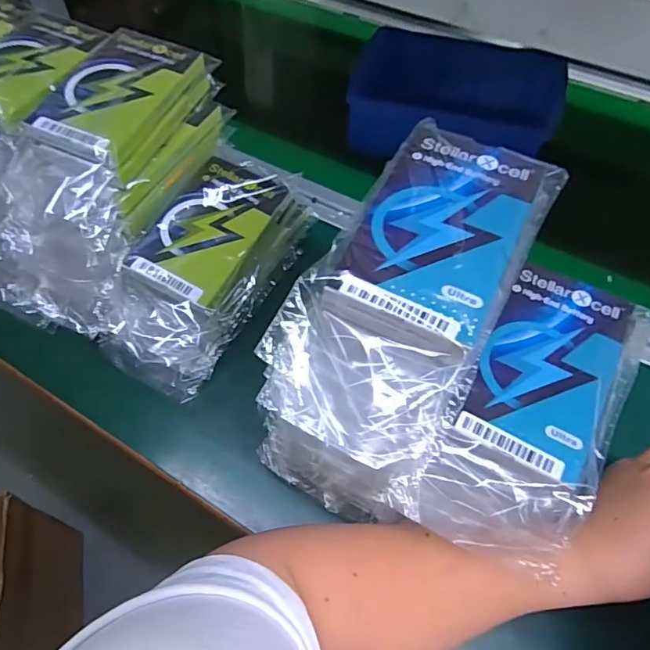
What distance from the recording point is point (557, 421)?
0.956 ft

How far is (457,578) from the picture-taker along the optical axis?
287 millimetres

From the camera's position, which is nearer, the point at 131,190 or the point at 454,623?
the point at 454,623

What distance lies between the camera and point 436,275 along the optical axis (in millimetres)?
257

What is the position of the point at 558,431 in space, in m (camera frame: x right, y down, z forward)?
(0.127, 0.062, 0.288)

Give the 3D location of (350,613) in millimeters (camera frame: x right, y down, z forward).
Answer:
(13, 166, 262)

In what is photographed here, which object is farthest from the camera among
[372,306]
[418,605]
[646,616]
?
[646,616]

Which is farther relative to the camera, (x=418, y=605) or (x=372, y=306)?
(x=418, y=605)

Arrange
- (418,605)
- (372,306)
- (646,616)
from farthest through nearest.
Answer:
(646,616) → (418,605) → (372,306)

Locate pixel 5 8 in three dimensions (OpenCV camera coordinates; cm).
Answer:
(-29.3, -28.6, 43.8)

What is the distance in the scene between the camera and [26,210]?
0.36 meters

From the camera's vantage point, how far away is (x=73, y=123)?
34.3 cm

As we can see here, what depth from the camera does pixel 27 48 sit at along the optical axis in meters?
0.39

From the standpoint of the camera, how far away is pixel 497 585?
0.29 m

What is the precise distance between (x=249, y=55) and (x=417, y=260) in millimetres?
757

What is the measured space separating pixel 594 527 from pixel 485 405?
100 millimetres

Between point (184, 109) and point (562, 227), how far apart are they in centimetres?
55.8

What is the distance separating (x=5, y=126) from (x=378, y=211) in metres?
0.28

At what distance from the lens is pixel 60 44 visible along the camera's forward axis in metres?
0.40

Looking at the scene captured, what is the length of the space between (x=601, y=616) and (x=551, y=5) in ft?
1.36

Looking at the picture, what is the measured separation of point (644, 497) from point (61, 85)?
48.3cm

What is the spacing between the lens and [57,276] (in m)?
0.37

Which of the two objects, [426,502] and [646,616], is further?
[646,616]
